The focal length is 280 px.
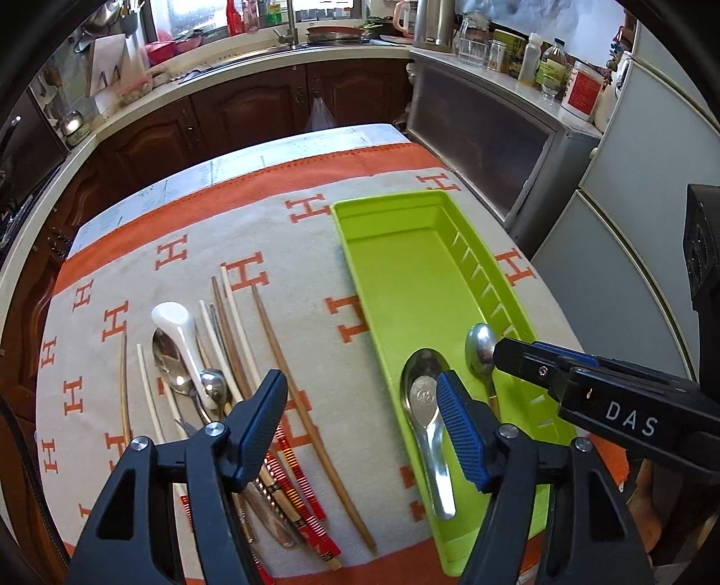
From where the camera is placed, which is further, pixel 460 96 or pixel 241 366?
pixel 460 96

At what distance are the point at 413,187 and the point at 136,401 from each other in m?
0.395

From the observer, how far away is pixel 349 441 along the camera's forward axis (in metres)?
0.183

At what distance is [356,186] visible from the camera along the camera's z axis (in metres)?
0.325

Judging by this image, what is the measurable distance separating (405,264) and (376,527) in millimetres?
228

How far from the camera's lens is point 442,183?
0.335 m

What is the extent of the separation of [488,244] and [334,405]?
0.232 m

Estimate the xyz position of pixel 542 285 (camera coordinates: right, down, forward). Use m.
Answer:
(0.203, -0.022, 0.255)

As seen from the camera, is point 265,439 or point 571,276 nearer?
point 265,439

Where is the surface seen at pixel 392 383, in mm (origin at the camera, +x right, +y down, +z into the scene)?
(20, 46, 158)

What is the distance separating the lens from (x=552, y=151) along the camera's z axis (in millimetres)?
402

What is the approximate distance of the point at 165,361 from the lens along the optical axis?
0.188 metres

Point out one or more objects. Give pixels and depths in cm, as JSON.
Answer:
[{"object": "grey cabinet", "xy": [486, 144], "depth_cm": 57.8}, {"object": "wide steel spoon", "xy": [423, 396], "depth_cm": 19.3}, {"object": "white ceramic spoon", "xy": [178, 324], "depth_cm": 20.0}, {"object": "lime green tray", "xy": [405, 252], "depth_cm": 26.9}, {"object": "wooden-handled spoon", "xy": [480, 349], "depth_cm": 20.5}]

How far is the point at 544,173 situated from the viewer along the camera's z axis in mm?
450

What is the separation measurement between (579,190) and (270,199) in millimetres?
578

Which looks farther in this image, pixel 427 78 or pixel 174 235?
pixel 427 78

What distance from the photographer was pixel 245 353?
21.1cm

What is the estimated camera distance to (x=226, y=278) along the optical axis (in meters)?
0.249
